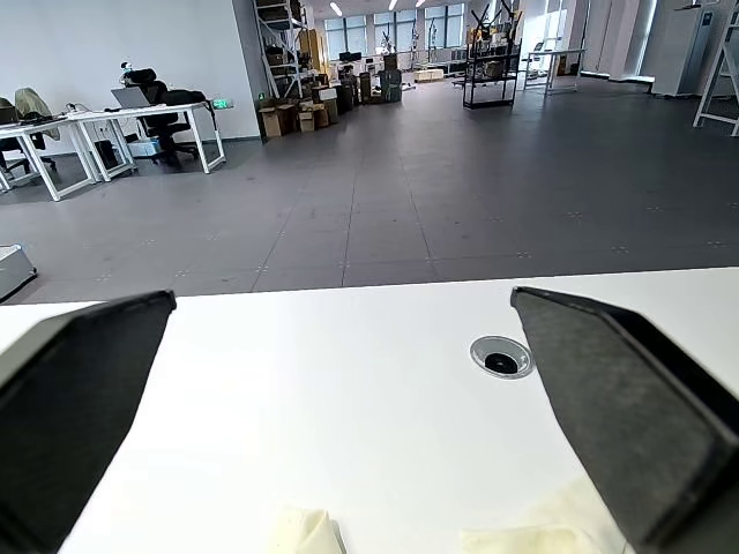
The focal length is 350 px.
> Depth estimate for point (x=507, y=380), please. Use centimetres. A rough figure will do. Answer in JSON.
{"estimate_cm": 36}
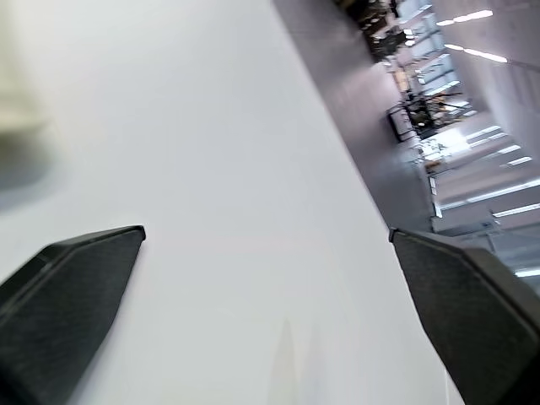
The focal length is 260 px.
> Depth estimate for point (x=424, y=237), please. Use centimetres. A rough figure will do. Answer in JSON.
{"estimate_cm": 8}
